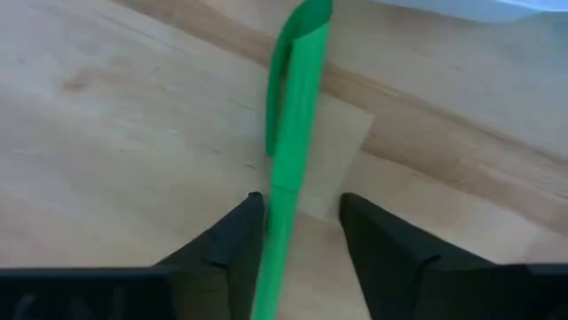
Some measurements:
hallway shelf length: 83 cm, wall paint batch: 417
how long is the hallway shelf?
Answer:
the hallway shelf is 83 cm long.
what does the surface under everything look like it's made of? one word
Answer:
wood
In the gripper's frame, where vertically is the point seen at (293, 133) compared with the gripper's line of pointing (cm)?
Answer:
up by 3.3 centimeters
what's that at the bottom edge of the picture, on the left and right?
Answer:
those are the black fingers of the gripper.
How far do the fingertips need to slide left or right to match up with the point seen at (293, 133) (cm)?
Answer:
left by 0.8 centimeters
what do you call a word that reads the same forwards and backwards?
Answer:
a palindrome
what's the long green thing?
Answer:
it looks like a thin green strip or band that's folded over at one end.
